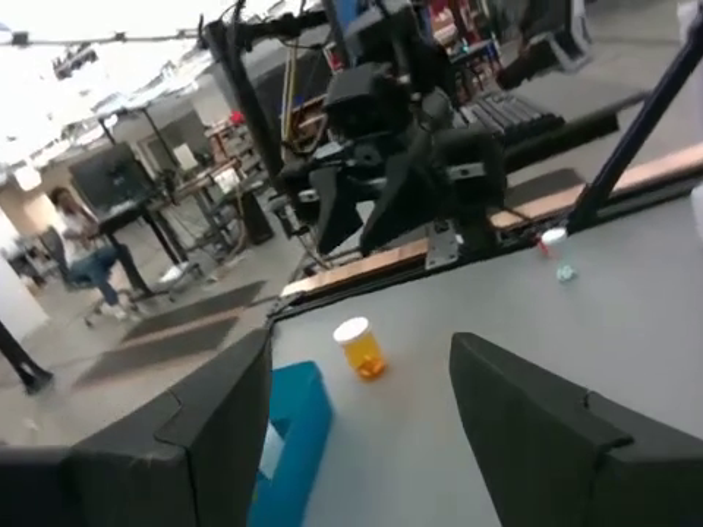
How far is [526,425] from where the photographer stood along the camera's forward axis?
0.076 m

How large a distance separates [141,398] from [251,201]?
7.575 ft

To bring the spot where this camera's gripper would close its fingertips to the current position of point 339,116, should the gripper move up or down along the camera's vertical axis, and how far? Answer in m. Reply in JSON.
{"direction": "up", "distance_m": 0.133}

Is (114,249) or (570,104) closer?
(570,104)

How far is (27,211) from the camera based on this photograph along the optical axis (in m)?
4.658

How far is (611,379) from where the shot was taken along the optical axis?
426 millimetres

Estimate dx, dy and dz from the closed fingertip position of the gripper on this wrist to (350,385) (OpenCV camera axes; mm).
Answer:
(-5, 129, 468)

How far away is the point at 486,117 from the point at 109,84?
456.1 centimetres

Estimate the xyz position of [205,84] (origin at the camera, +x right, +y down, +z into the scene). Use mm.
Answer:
(-1500, -1839, 4773)

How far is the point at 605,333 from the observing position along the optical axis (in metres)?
0.481

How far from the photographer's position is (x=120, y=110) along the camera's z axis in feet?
15.071

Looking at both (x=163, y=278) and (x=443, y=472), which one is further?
(x=163, y=278)

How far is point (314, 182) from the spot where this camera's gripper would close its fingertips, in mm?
298

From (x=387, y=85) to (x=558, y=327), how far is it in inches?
12.70

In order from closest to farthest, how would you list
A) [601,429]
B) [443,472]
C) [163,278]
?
1. [601,429]
2. [443,472]
3. [163,278]

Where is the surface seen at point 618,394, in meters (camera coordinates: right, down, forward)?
(0.223, 0.110, 0.409)

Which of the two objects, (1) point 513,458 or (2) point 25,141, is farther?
(2) point 25,141

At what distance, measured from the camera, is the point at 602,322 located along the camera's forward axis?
0.495 m

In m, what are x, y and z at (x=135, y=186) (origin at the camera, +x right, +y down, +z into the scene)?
(-1.918, -0.682, 4.079)

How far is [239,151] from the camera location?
16.577ft

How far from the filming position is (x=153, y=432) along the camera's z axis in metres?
0.060

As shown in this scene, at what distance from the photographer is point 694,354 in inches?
16.34

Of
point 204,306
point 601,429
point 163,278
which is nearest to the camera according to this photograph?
point 601,429

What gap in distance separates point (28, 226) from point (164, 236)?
1567 mm

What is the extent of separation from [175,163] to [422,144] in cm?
489.9

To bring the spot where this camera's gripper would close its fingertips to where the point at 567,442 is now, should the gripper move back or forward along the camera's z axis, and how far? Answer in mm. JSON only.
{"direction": "back", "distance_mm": 44}

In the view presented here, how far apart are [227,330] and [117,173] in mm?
1885
